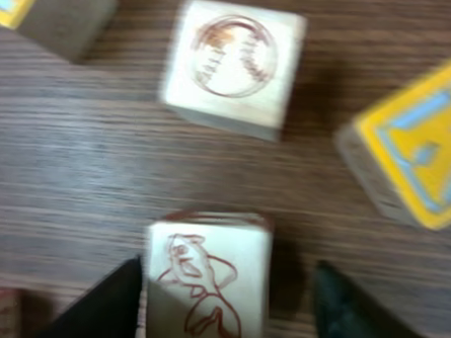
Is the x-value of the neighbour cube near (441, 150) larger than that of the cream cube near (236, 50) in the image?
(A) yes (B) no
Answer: A
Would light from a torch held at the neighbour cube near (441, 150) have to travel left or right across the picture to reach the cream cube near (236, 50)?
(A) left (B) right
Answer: A
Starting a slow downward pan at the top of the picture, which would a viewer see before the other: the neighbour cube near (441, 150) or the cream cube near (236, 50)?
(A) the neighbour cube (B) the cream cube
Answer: B
